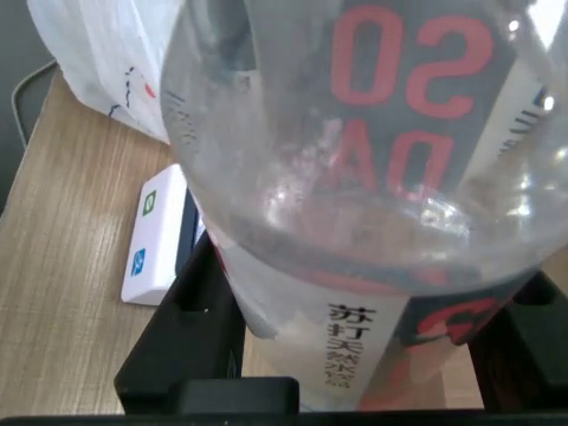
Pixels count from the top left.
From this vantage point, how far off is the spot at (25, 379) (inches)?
9.6 inches
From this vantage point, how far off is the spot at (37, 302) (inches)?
10.2 inches
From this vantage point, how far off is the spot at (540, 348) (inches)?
2.6 inches
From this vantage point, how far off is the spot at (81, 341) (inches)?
10.5 inches
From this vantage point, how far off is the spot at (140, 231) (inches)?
11.6 inches
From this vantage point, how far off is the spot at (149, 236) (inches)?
11.0 inches
